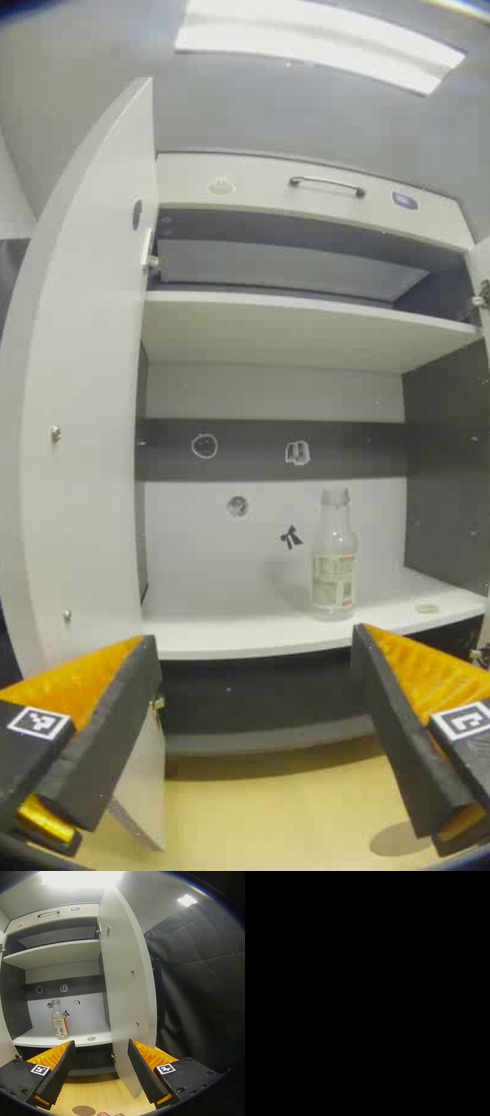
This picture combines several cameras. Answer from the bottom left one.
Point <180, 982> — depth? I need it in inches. 33.2
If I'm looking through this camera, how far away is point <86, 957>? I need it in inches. 22.4
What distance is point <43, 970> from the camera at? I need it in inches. 21.2
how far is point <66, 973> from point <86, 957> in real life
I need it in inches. 6.7
